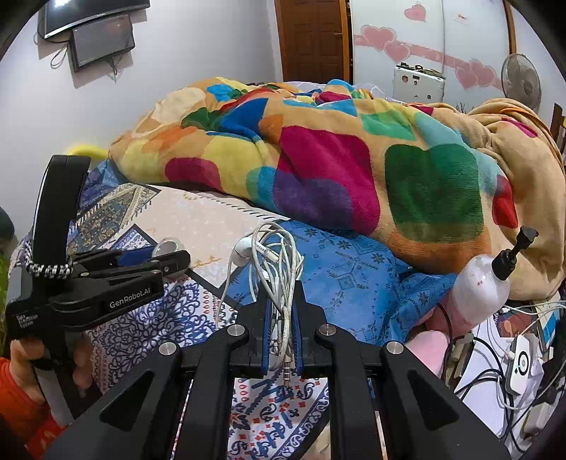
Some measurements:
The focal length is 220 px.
Taking depth into account, the colourful blanket @ (318, 159) and the point at (164, 113) are 531 mm apart.
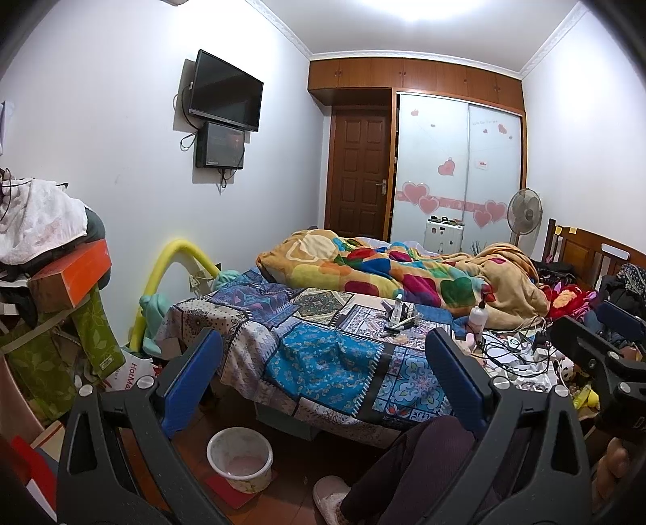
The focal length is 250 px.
Taking depth into account, the pump bottle @ (478, 316) and the white waste bin @ (240, 456) are 956 mm apart.
